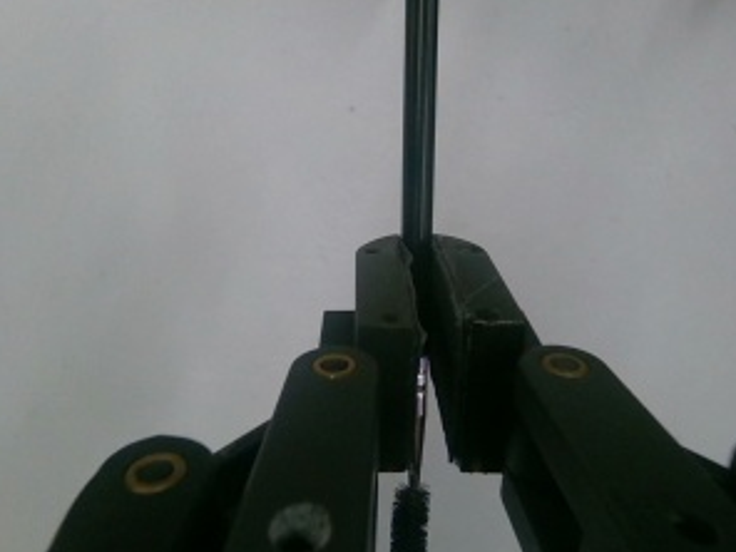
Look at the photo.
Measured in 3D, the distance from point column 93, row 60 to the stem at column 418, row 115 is 16.6 cm.
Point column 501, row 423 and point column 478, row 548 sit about 13.6 cm from each other.
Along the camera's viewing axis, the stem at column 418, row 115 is 10.0 cm out.
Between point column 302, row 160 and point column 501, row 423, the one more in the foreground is point column 501, row 423.
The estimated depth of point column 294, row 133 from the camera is 21.3 cm.
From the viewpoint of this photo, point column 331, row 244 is 20.6 cm away.
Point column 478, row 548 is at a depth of 19.4 cm.
